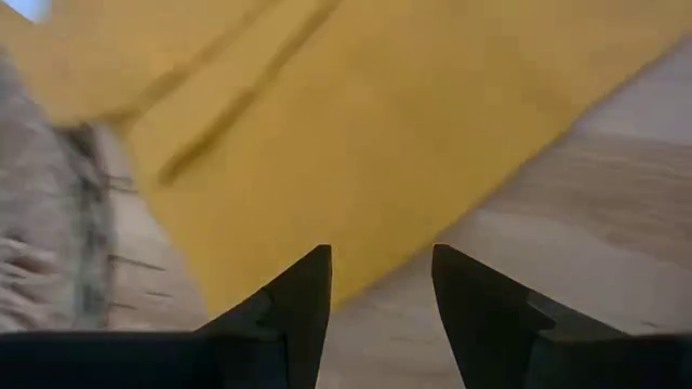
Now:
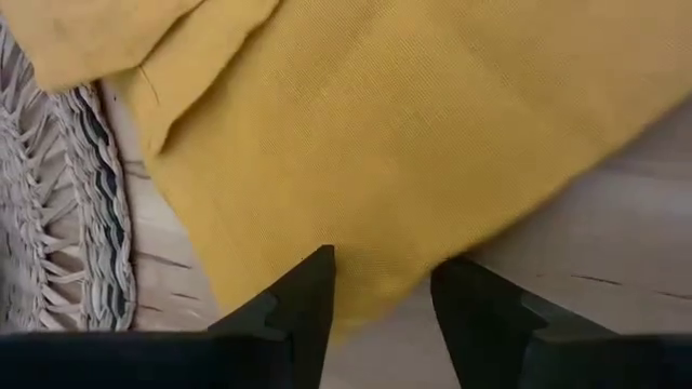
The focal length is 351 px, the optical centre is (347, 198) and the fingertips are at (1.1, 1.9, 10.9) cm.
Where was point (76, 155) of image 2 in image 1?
[60, 168]
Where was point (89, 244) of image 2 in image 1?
[63, 249]
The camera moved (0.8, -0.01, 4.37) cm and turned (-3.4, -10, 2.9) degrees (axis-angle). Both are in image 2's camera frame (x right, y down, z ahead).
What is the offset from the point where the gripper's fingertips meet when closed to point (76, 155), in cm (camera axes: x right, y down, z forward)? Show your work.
Match in image 1: (60, 168)
Lens distortion: small
With the camera's turn undone = (60, 168) rotated by (3.4, 10, -2.9) degrees = (148, 163)
Disparity in x = 148 - 76 = 72 px
Pixels from centre = 148 - 347 = -199 px
Depth = (focal length · move right - pixels from centre · move ahead) / disparity = (351 · 0.8 - (-199) · 4.37) / 72 = (280.8 - (-869.63)) / 72 = 1150.43 / 72 = 16.0 cm
Right of the camera ≈ -12.5 cm
Down from the camera ≈ -2.0 cm
Offset = (right, down, depth) - fingertips = (-12.5, -2.0, 16.0) - (1.1, 1.9, 10.9) = (-13.6, -3.9, 5.1) cm
Between the fingers? no
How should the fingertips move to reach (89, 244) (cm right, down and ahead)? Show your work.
Match in image 1: (63, 249)
Lens distortion: small
With the camera's turn undone = (63, 249) rotated by (3.4, 10, -2.9) degrees = (156, 235)
Disparity in x = 156 - 89 = 67 px
Pixels from centre = 156 - 347 = -191 px
Depth = (focal length · move right - pixels from centre · move ahead) / disparity = (351 · 0.8 - (-191) · 4.37) / 67 = (280.8 - (-834.67)) / 67 = 1115.47 / 67 = 16.6 cm
Right of the camera = (x - centre x) · depth / focal length = (89 - 347) · 16.6 / 351 = -12.2 cm
Down from the camera = (y - centre y) · depth / focal length = (244 - 198) · 16.6 / 351 = 2.2 cm
Offset = (right, down, depth) - fingertips = (-12.2, 2.2, 16.6) - (1.1, 1.9, 10.9) = (-13.3, 0.3, 5.7) cm
Between the fingers? no
